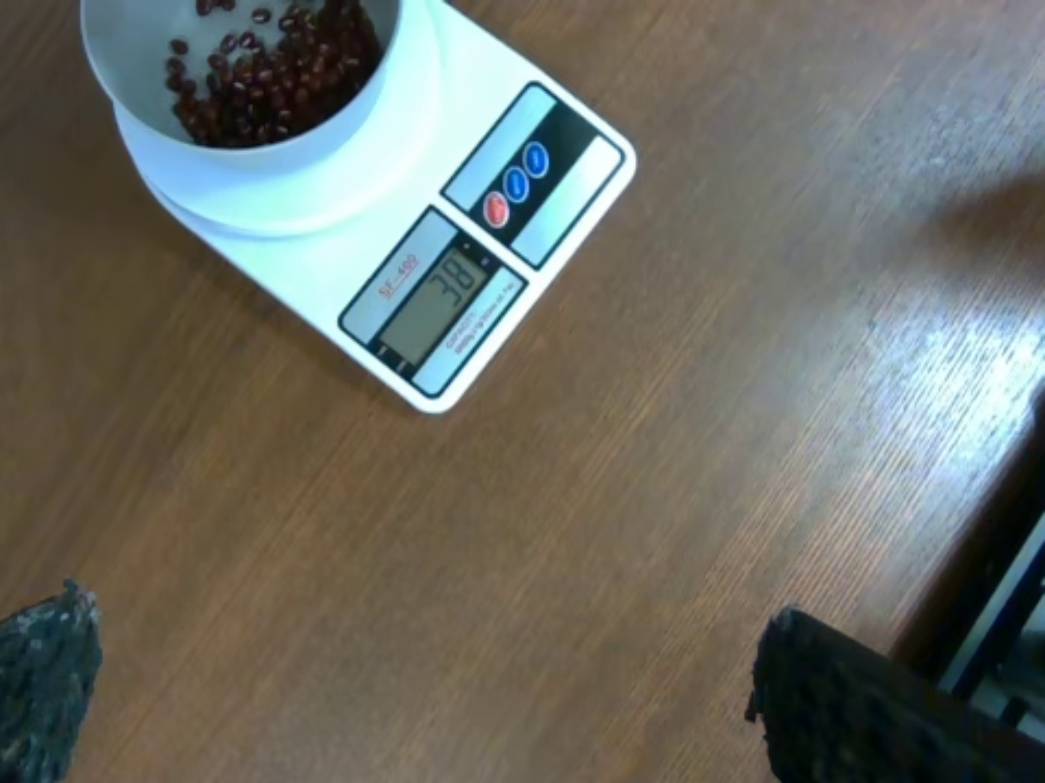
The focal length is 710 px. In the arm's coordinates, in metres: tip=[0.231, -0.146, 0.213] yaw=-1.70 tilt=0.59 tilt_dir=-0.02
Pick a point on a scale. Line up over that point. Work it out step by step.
Scale: pixel (406, 229)
Where the gripper would land: (470, 533)
Offset right in the image ≈ -0.028 m
Offset up in the image ≈ 0.133 m
Image right, in the arm's axes = (cos(yaw), sin(yaw)) = (cos(-1.70), sin(-1.70)) = (-0.129, -0.992)
Image up, in the arm's axes = (-sin(yaw), cos(yaw)) = (0.992, -0.129)
Move = offset right × image right + offset up × image up = -0.028 × (-0.129, -0.992) + 0.133 × (0.992, -0.129) = (0.136, 0.011) m
Target = tip + move = (0.231, -0.146) + (0.136, 0.011) = (0.367, -0.135) m
Length of the move = √(0.136² + 0.011²) = 0.136 m
Lined up before moving (within 0.02 m)? 0.136 ≥ 0.02, so no
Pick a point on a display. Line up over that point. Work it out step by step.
Display: pixel (453, 281)
Where the gripper would land: (470, 533)
Offset right in the image ≈ -0.007 m
Offset up in the image ≈ 0.111 m
Image right, in the arm's axes = (cos(yaw), sin(yaw)) = (cos(-1.70), sin(-1.70)) = (-0.129, -0.992)
Image up, in the arm's axes = (-sin(yaw), cos(yaw)) = (0.992, -0.129)
Move = offset right × image right + offset up × image up = -0.007 × (-0.129, -0.992) + 0.111 × (0.992, -0.129) = (0.111, -0.007) m
Target = tip + move = (0.231, -0.146) + (0.111, -0.007) = (0.342, -0.153) m
Length of the move = √(0.111² + (-0.007)²) = 0.111 m
Lined up before moving (within 0.02 m)? 0.111 ≥ 0.02, so no
